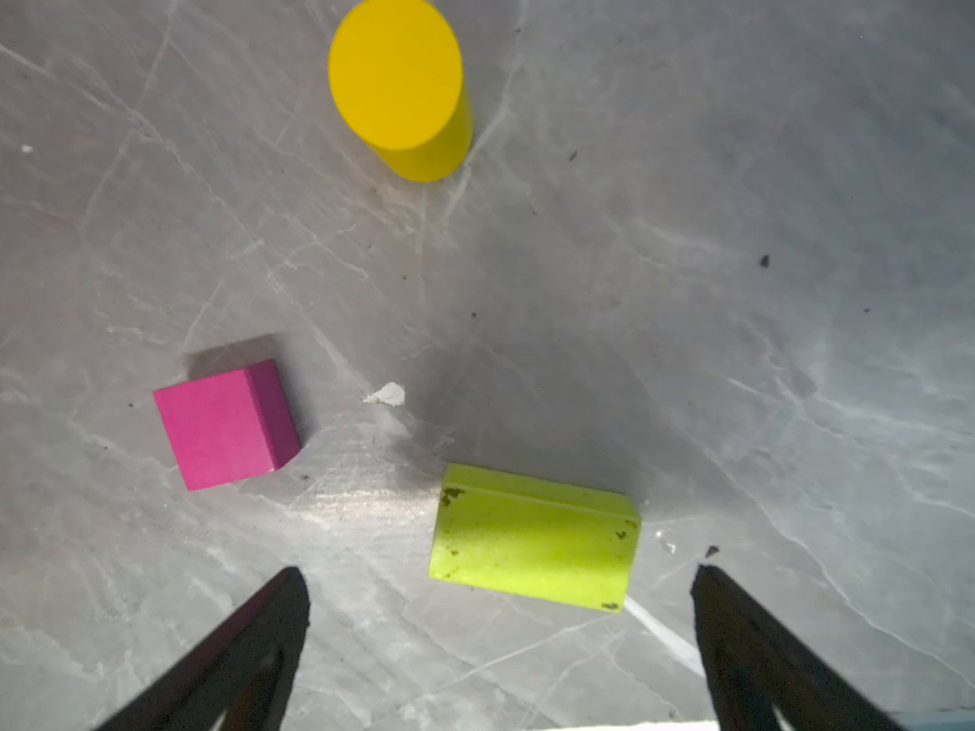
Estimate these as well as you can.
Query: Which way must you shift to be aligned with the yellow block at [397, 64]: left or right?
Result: left
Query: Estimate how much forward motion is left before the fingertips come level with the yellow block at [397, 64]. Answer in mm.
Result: 46 mm
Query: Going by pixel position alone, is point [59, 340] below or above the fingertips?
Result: above
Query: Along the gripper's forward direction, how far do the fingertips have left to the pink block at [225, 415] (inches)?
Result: 1.5 in
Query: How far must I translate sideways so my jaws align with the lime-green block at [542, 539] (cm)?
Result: right 1.4 cm
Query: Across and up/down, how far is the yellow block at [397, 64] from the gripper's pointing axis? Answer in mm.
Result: left 21 mm, up 100 mm
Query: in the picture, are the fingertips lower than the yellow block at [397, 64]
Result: yes
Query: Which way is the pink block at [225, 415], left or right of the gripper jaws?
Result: left
